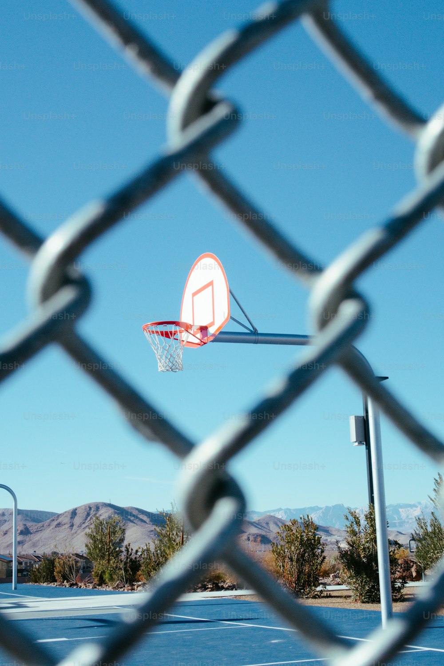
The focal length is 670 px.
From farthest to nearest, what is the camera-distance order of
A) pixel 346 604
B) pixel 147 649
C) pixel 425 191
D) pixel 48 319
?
pixel 346 604 > pixel 147 649 > pixel 425 191 > pixel 48 319

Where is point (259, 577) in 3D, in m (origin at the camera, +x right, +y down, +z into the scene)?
(0.04, 0.25, 0.69)

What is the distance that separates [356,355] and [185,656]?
1013 cm

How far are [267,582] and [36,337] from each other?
348 millimetres

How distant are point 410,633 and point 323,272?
43 cm

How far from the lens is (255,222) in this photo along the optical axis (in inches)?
33.1

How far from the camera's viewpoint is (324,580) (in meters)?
27.1

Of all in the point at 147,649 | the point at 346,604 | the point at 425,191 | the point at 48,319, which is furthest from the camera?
the point at 346,604

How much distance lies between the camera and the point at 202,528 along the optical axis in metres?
0.67

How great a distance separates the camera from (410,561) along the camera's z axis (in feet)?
85.3

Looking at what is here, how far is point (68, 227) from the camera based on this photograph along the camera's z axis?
2.28 ft

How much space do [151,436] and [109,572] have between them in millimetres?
28669

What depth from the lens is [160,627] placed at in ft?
44.1

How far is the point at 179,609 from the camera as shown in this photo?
16.6 meters

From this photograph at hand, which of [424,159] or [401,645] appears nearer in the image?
[401,645]

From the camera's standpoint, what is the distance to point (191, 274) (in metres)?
10.9

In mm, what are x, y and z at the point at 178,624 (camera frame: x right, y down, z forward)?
(-890, 5984, 13719)

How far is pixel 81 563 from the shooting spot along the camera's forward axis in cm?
3162

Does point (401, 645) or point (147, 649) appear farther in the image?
point (147, 649)

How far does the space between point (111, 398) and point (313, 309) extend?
28cm

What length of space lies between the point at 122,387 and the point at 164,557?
23659 mm

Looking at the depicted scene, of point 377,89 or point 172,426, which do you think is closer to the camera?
point 172,426

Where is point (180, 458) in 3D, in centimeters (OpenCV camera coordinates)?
(-5, 13, 72)
